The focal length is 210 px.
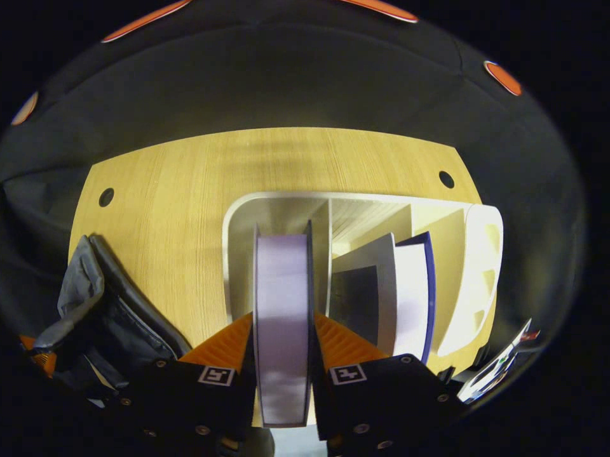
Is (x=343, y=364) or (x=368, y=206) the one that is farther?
(x=368, y=206)

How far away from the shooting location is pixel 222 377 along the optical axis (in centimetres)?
5.8

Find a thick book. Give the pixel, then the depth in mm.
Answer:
(282,298), 128 mm

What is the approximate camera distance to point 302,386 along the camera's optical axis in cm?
10.2

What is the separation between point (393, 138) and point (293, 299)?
497 millimetres

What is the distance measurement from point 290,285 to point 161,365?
0.099 m

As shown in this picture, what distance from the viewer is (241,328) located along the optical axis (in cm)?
11.6

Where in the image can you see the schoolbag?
[105,317]

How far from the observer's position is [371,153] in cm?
41.4

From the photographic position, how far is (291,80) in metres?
0.247

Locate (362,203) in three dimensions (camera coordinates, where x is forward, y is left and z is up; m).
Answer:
(0.180, -0.053, 0.026)

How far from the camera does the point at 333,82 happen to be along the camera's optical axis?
0.834ft

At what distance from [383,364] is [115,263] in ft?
1.519

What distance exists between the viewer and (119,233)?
1.000ft

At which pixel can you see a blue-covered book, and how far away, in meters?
(409, 285), 0.105 meters

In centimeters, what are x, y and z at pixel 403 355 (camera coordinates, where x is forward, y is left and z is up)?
(7.3, -5.1, -6.9)

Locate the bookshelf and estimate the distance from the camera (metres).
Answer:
(277, 201), 0.169 metres

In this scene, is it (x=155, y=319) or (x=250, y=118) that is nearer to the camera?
(x=155, y=319)

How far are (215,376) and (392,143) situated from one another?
54.8 cm

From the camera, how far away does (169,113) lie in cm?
26.9

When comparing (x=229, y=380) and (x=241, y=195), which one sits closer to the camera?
(x=229, y=380)
